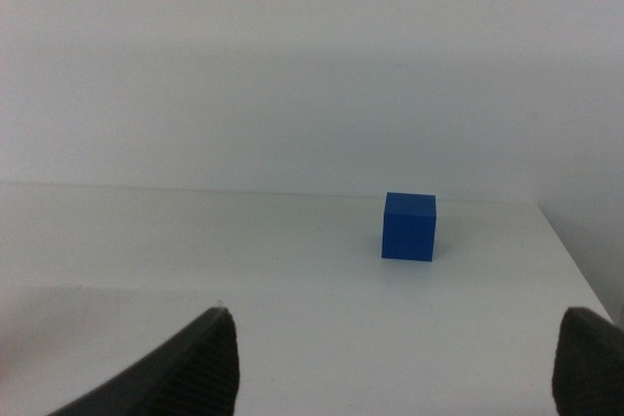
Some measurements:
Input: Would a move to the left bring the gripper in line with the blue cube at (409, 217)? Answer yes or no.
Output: No.
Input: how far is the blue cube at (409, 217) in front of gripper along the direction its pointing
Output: Close to 14.2 inches.
